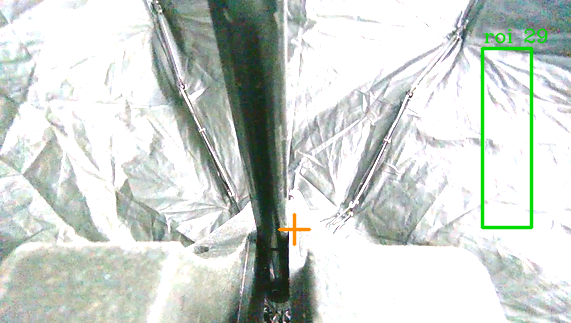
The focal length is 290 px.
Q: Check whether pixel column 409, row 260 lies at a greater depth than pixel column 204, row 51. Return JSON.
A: {"estimate": false}
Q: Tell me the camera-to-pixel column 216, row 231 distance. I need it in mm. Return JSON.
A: {"estimate_mm": 91}
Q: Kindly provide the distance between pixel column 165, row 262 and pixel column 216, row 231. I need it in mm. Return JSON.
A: {"estimate_mm": 52}
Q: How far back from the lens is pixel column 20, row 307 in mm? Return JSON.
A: {"estimate_mm": 30}
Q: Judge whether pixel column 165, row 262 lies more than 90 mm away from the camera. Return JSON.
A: {"estimate": false}
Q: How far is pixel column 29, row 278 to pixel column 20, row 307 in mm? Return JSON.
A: {"estimate_mm": 3}
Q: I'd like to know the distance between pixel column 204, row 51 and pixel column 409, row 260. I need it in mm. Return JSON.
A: {"estimate_mm": 339}
